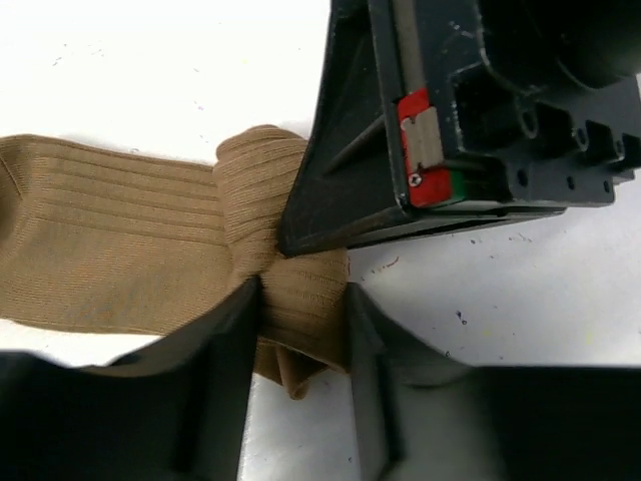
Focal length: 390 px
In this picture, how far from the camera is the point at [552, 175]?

8.0 cm

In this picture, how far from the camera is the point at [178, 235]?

17.7 cm

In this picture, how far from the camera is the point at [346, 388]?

16.2 cm

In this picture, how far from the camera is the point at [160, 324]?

16.9 cm

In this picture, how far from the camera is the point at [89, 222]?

17.1 cm

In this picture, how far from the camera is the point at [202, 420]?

7.5 cm

